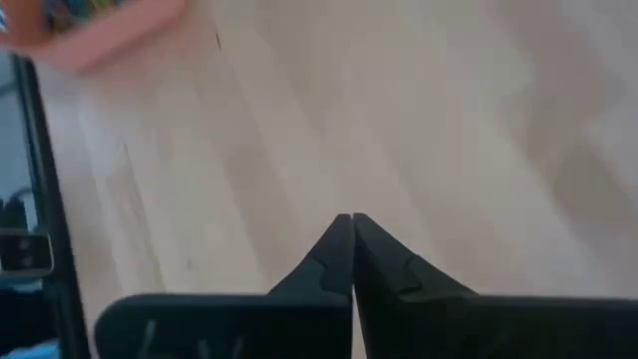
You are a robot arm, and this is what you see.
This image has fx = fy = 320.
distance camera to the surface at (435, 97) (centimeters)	28
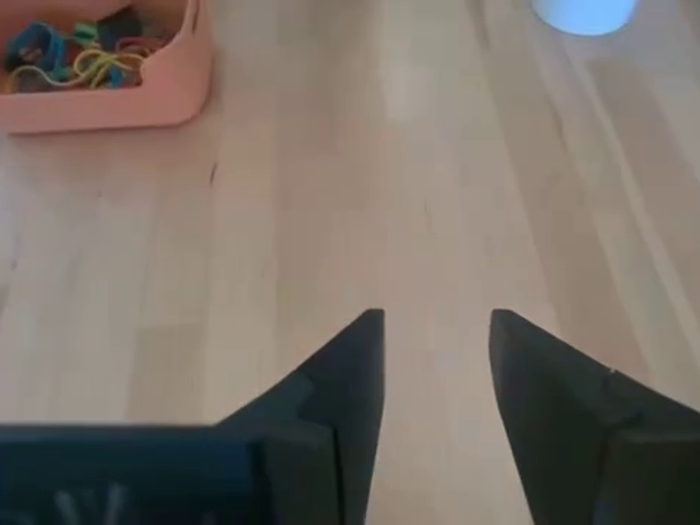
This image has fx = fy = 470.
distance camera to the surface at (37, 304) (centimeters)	34
